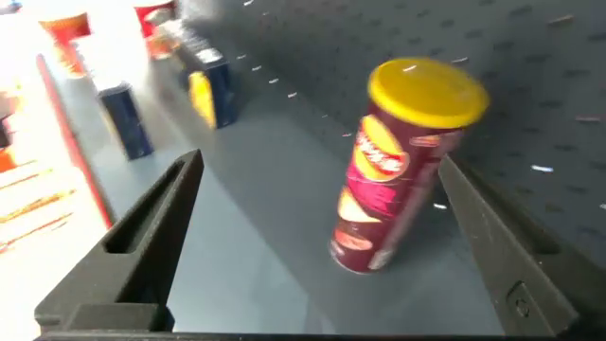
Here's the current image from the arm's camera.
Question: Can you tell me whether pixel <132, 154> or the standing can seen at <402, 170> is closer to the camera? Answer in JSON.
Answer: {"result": "standing can seen at <402, 170>"}

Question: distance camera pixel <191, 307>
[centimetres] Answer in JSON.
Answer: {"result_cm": 29.4}

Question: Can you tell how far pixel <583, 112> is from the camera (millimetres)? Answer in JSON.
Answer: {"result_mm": 226}

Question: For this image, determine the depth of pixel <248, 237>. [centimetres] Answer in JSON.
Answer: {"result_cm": 35.3}

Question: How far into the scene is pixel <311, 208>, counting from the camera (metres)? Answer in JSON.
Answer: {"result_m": 0.387}

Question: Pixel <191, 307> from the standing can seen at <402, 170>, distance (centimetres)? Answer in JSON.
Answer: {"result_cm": 23.4}

